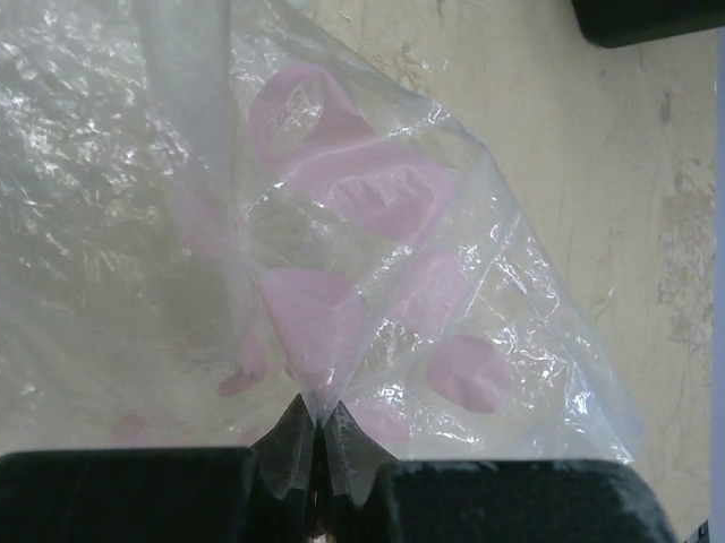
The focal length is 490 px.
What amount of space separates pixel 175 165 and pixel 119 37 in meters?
0.048

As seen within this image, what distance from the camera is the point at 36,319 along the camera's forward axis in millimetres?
170

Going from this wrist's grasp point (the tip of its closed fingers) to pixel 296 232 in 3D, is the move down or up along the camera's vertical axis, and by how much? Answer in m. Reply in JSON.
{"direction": "up", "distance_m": 0.055}

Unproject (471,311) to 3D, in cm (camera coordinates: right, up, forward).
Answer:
(5.6, -2.1, 26.0)

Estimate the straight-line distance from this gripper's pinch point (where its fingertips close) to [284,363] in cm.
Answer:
7.5

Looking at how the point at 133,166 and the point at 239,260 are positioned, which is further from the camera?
the point at 239,260

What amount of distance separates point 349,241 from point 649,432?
0.340 m

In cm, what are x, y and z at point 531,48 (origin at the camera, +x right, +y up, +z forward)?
(9.4, 12.5, 28.3)

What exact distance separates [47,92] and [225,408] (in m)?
0.140

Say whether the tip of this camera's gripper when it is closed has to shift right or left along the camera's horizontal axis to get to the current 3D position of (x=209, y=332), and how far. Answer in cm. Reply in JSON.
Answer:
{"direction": "left", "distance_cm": 5.2}

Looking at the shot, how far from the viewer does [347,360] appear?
0.227 metres

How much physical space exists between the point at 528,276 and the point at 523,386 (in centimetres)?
6.3

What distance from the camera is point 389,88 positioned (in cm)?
23.7

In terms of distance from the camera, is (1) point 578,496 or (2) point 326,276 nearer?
(1) point 578,496

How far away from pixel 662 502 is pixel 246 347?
16.98 inches

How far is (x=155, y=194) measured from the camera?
0.186m

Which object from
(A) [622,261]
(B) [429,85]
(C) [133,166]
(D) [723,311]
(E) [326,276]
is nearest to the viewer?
(C) [133,166]

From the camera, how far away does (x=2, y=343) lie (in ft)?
0.536

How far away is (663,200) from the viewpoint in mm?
378

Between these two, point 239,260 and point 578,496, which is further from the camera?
point 239,260

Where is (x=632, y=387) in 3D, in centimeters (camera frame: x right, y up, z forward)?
(20.8, -9.0, 39.3)

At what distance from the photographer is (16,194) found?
0.531 feet

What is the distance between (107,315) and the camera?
183 mm

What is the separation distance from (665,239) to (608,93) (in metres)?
0.130

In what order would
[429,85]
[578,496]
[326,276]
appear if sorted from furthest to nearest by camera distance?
[429,85], [326,276], [578,496]

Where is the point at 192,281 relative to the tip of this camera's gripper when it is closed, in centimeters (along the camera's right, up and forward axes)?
(-5.8, 3.4, 5.5)

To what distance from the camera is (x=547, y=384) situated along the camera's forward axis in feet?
0.990
